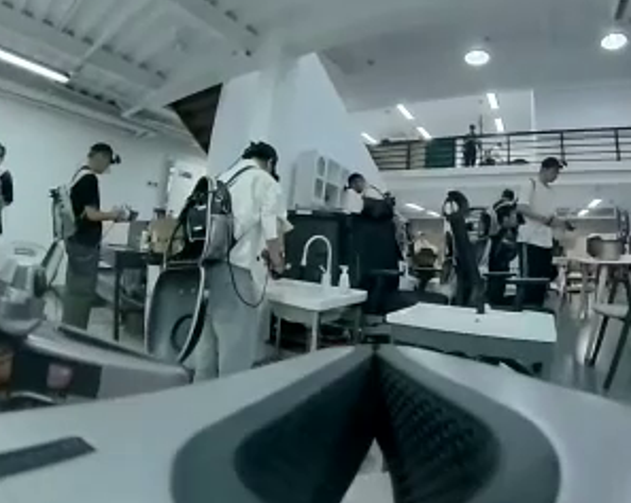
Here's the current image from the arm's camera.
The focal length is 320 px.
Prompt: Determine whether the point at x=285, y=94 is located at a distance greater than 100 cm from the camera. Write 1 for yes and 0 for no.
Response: 1

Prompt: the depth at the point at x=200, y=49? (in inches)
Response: About 115.6 in from the camera.

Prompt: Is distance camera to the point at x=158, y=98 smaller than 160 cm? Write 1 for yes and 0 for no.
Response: 0

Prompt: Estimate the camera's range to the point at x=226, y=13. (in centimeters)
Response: Around 229.4 cm.

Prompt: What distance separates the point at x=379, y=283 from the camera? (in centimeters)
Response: Somewhere near 197.7 cm.

